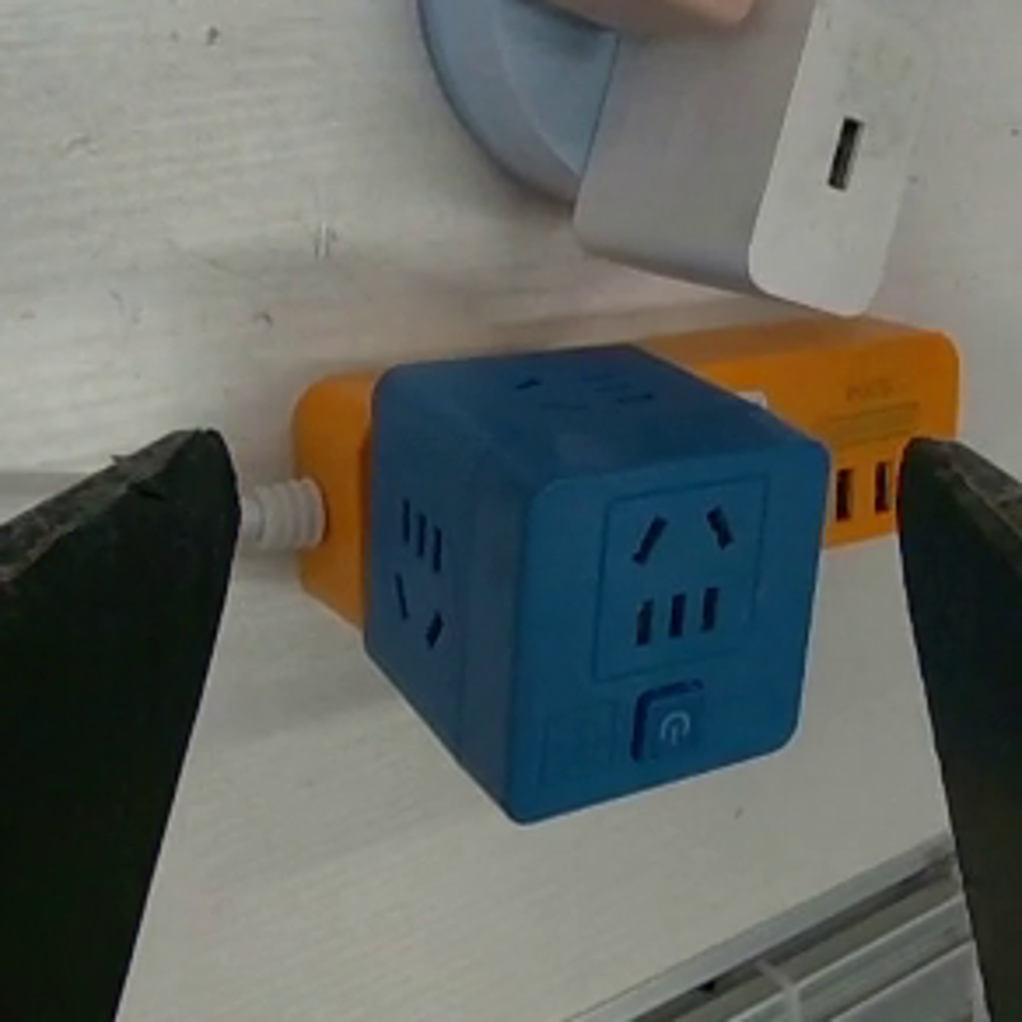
For my lab report, what is the width of the blue cube socket at (593,544) in inches? Return JSON. Answer: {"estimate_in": 3.1}
From this vantage point, how far off is the blue cube socket at (593,544) in inches? Return JSON. Answer: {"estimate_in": 8.2}
camera to the white adapter at (757,145) distance pls
Answer in inches. Return JSON. Answer: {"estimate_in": 9.1}
